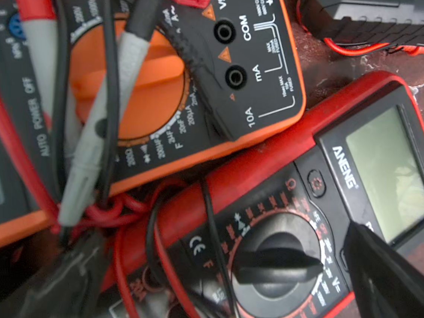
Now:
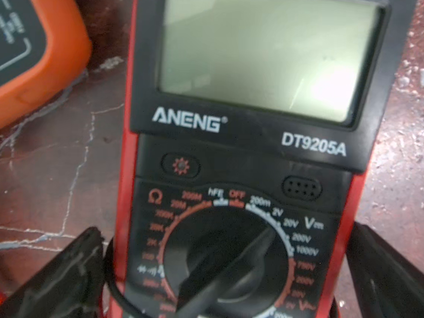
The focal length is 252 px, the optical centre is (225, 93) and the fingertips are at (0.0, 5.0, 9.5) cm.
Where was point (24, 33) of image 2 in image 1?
[293, 92]
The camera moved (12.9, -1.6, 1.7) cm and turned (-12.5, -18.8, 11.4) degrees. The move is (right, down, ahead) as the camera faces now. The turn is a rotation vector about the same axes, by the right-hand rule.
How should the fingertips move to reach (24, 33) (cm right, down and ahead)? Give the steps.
Same point in image 1: (293, 92)
Lens distortion: small
Corrected for the turn = (293, 92) rotated by (12.5, 18.8, -11.4) degrees = (390, 5)
Parallax in x = 390 − 24 = 366 px
Pixels from centre = 390 − 225 = 165 px
Depth = (focal length × move right − pixels from centre × move ahead) ÷ parallax = (252 × 12.9 − 165 × 1.7) ÷ 366 = (3250.8 − 280.5) ÷ 366 = 2970.3 ÷ 366 = 8.1 cm
Right of the camera = (x − centre x) × depth ÷ focal length = (24 − 225) × 8.1 ÷ 252 = -6.5 cm
Down from the camera = (y − centre y) × depth ÷ focal length = (33 − 93) × 8.1 ÷ 252 = -1.9 cm
Offset = (right, down, depth) − fingertips = (-6.5, -1.9, 8.1) − (0.0, 5.0, 9.5) = (-6.5, -6.9, -1.4) cm
Between the fingers? no
